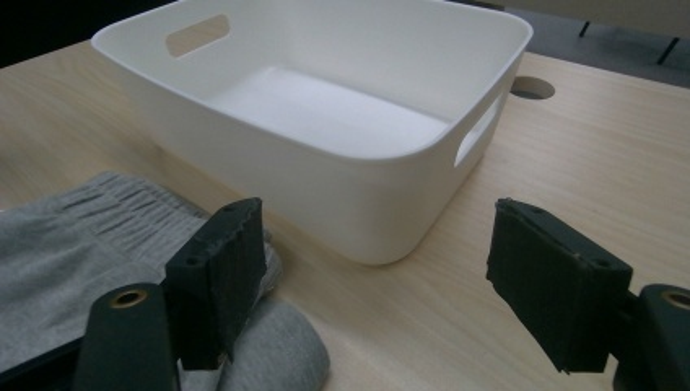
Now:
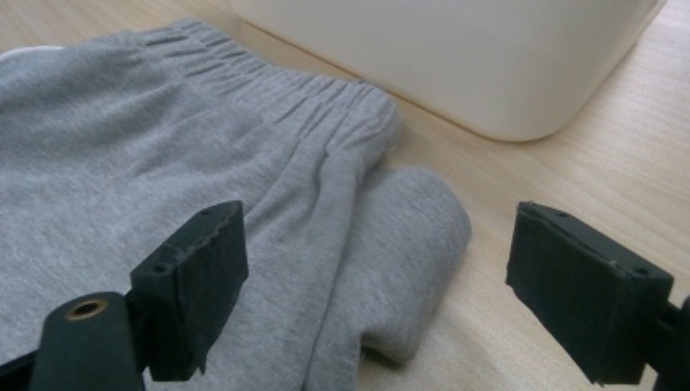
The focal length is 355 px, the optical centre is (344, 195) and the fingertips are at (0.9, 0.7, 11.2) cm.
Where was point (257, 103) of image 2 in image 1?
[158, 258]
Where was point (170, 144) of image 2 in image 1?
[78, 300]
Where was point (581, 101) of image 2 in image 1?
[432, 220]
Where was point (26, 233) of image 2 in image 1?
out of view
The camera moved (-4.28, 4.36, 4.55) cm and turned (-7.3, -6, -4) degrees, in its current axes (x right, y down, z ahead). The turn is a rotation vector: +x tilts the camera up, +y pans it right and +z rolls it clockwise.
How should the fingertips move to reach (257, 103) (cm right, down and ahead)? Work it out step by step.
In image 1: (158, 258)
Lens distortion: small
With the camera's turn undone = (158, 258) rotated by (7.3, 6, 4) degrees = (203, 199)
Shift in y = 199 − 103 = 96 px
Pixels from centre = 199 − 195 = 4 px
Depth = (focal length × move down − pixels from centre × move ahead) ÷ shift = (355 × 4.36 − 4 × 4.55) ÷ 96 = (1547.8 − 18.2) ÷ 96 = 1529.6 ÷ 96 = 15.9 cm
Right of the camera = (x − centre x) × depth ÷ focal length = (257 − 344) × 15.9 ÷ 355 = -3.9 cm
Down from the camera = (y − centre y) × depth ÷ focal length = (103 − 195) × 15.9 ÷ 355 = -4.1 cm
From the fingertips = (right, down, depth) − fingertips = (-3.9, -4.1, 15.9) − (0.9, 0.7, 11.2) = (-4.8, -4.8, 4.7) cm
Between the fingers? no
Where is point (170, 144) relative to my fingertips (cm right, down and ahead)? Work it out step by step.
In image 1: (78, 300)
Lens distortion: small
With the camera's turn undone = (78, 300) rotated by (7.3, 6, 4) degrees = (133, 231)
Shift in y = 231 − 144 = 87 px
Pixels from centre = 231 − 195 = 36 px
Depth = (focal length × move down − pixels from centre × move ahead) ÷ shift = (355 × 4.36 − 36 × 4.55) ÷ 87 = (1547.8 − 163.8) ÷ 87 = 1384 ÷ 87 = 15.9 cm
Right of the camera = (x − centre x) × depth ÷ focal length = (170 − 344) × 15.9 ÷ 355 = -7.8 cm
Down from the camera = (y − centre y) × depth ÷ focal length = (144 − 195) × 15.9 ÷ 355 = -2.3 cm
From the fingertips = (right, down, depth) − fingertips = (-7.8, -2.3, 15.9) − (0.9, 0.7, 11.2) = (-8.7, -3.0, 4.7) cm
Between the fingers? no
